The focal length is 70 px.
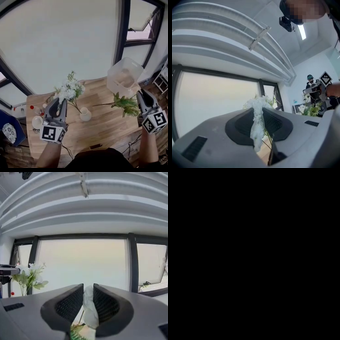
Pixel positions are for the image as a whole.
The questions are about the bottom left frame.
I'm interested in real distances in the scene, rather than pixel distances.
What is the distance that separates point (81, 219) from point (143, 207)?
78.6 centimetres

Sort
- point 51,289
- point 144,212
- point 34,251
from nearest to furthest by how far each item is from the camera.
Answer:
point 144,212 → point 51,289 → point 34,251

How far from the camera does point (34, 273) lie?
0.896 ft

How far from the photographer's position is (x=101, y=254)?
37.39 inches

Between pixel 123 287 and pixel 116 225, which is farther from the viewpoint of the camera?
pixel 123 287

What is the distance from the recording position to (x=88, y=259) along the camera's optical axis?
97.6cm

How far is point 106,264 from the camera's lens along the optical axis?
915mm

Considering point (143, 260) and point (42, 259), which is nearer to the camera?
point (143, 260)

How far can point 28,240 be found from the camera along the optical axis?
1.193 meters

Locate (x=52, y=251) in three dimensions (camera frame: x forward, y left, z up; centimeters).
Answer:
(112.2, 53.7, 7.5)

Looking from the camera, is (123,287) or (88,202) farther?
(123,287)

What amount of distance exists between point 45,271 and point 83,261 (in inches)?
26.09

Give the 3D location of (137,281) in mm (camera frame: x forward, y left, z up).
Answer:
(713, -678, -339)

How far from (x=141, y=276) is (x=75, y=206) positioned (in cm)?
139.2

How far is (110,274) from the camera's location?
88.3cm

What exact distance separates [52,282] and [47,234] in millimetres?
781

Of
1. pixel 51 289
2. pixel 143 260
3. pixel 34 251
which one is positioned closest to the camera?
pixel 143 260

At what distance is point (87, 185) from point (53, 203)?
479 millimetres

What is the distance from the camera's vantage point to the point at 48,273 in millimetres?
1075

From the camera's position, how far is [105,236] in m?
0.917

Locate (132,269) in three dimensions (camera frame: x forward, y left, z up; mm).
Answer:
(758, -614, -189)

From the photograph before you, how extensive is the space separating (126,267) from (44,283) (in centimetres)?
94.2

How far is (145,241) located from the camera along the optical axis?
77.2 centimetres
